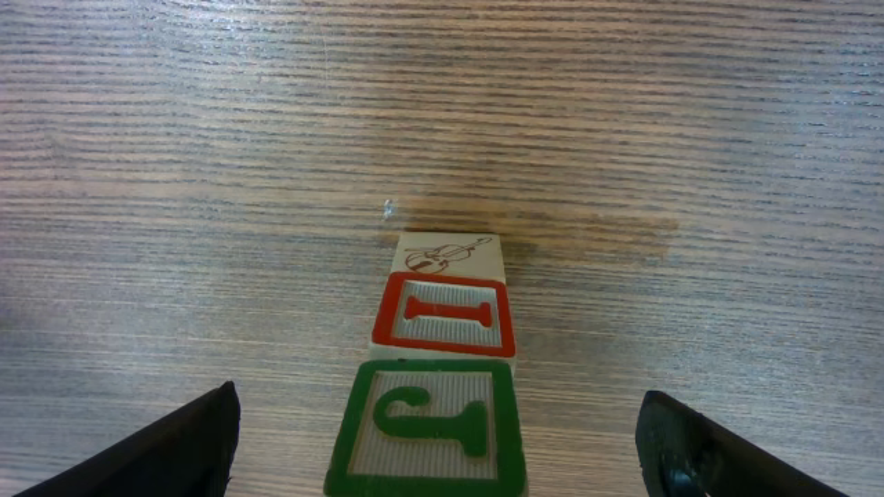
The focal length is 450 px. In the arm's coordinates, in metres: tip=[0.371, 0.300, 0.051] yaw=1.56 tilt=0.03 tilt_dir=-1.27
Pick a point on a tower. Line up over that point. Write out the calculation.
Tower: at (438, 362)
Where the gripper would land: (444, 275)
Gap right in the image: about 0.001 m
Gap up in the image: about 0.015 m (as if seen from straight overhead; perspective puts the point's pixel below the landing spot)
Image right, in the arm's axes = (cos(yaw), sin(yaw)) = (cos(1.56), sin(1.56)) = (0.011, 1.000)
Image up, in the arm's axes = (-sin(yaw), cos(yaw)) = (-1.000, 0.011)
Move = gap right * image right + gap up * image up = 0.001 * (0.011, 1.000) + 0.015 * (-1.000, 0.011) = (-0.015, 0.001) m
Target = tip + move = (0.371, 0.300) + (-0.015, 0.001) = (0.356, 0.301) m
Length of the move = sqrt((-0.015)^2 + 0.001^2) = 0.015 m
Already lined up (within 0.02 m)? 0.015 < 0.02, so yes
